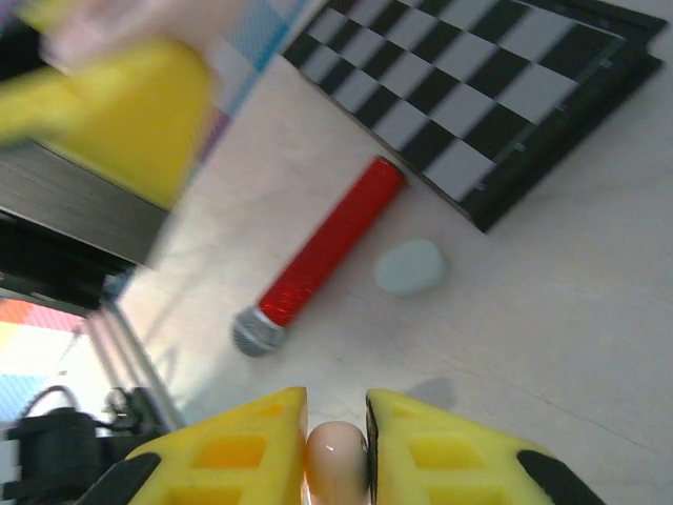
**Question:** nearer the camera? the bud at column 337, row 468 or point column 624, row 88
**Answer:** the bud at column 337, row 468

**Question:** Less than 26 in between the lens and point column 516, row 170?
**Answer:** yes

**Question:** Need depth of point column 326, row 386 from the camera. No need to be exact.
**Answer:** about 15 in

**Question:** Estimate depth: point column 664, row 268. No need to be exact.
**Answer:** about 10 in

**Question:** Work out how far point column 358, row 446 is from the camera's viewpoint. No need to be exact.
**Answer:** about 4 in

**Question:** Could you estimate how far point column 141, row 194 is from the camera? No need to be exact.
**Answer:** about 4 in

**Question:** What's the depth to point column 176, row 241? No need to be exact.
**Answer:** about 23 in

